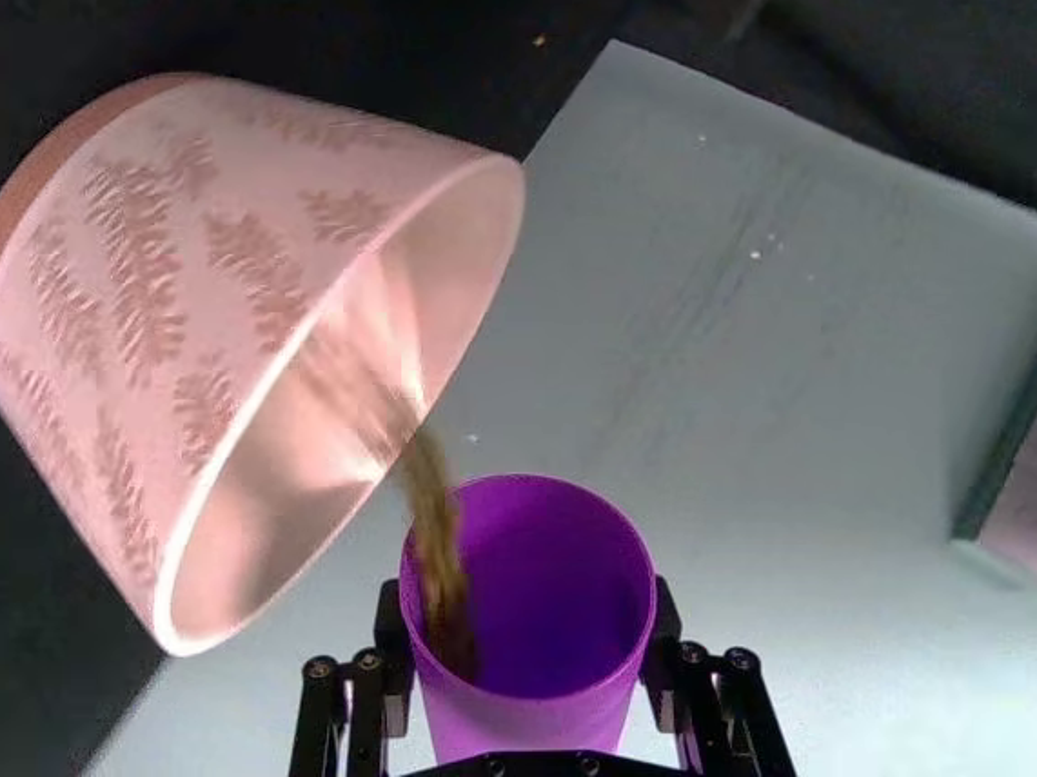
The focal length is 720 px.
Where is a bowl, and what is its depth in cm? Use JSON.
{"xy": [240, 325], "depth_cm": 11.3}
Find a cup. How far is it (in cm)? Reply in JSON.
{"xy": [527, 605], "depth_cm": 16.9}
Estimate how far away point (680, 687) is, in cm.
13.3
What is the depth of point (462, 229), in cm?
20.2
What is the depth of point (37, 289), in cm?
13.3
